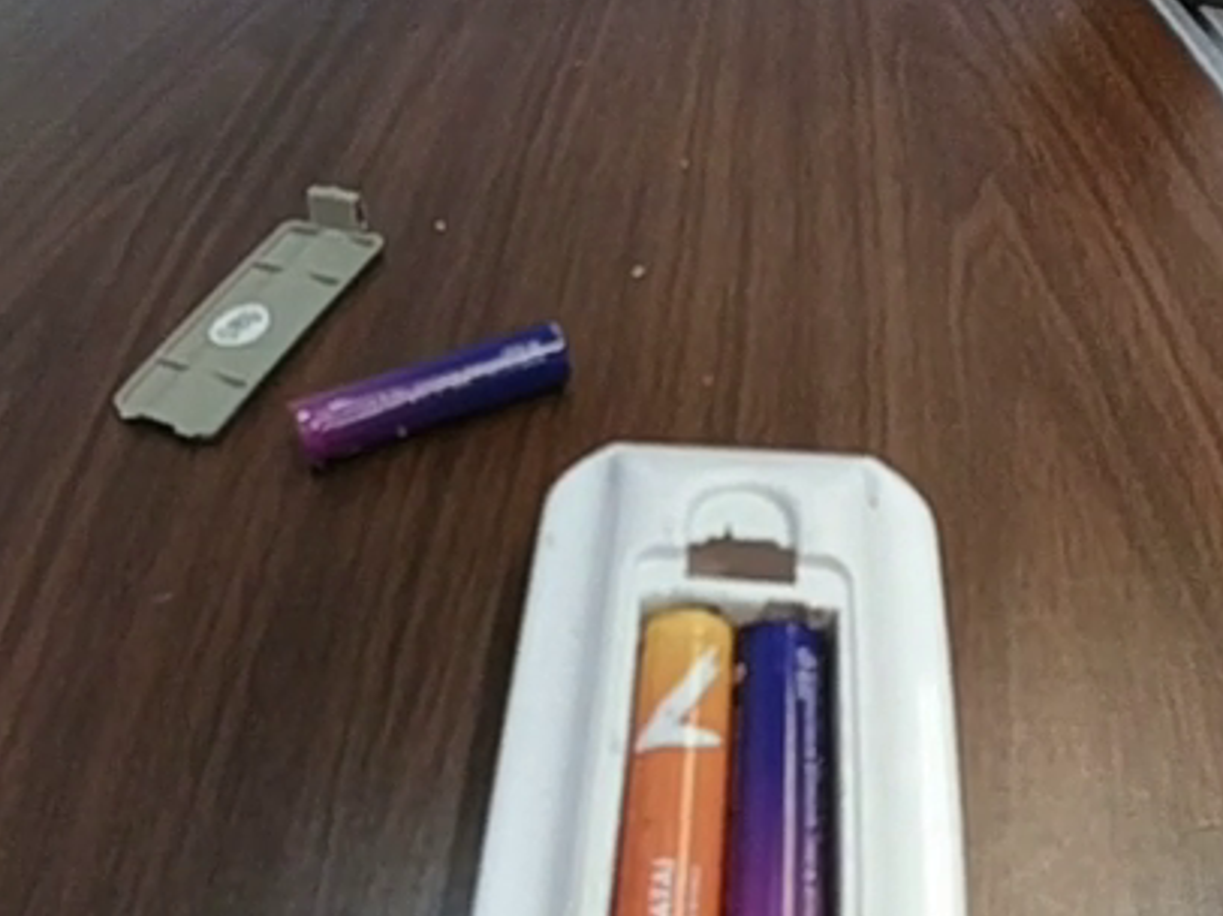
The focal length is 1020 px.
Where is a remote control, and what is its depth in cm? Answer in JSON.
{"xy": [902, 754], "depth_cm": 9.8}
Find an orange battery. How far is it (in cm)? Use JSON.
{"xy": [673, 815], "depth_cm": 9.4}
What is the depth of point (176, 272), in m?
0.186
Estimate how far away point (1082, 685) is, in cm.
12.4
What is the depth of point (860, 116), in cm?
21.9
